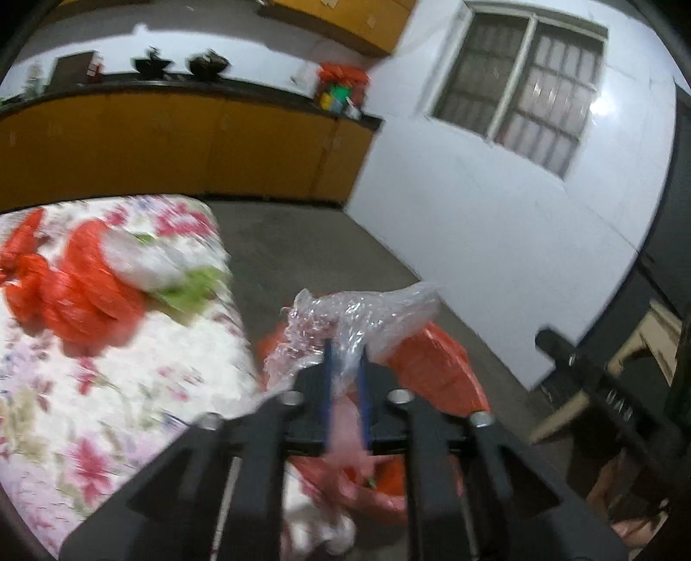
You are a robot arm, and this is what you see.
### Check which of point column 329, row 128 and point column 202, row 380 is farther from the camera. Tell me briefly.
The farther one is point column 329, row 128.

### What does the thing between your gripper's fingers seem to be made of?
It seems to be made of thin, clear plastic.

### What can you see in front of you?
I see a kitchen where my gripper holds a crumpled piece of clear plastic over a red-lined bin, next to a table with a flowery cover.

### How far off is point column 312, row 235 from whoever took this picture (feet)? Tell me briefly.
Estimated at 5.5 feet.

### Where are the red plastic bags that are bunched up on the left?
On the floral table

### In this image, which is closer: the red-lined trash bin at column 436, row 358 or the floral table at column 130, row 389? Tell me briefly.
The floral table is nearer the lens.

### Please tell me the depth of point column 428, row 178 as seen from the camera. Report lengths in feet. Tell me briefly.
About 5.1 feet from the camera.

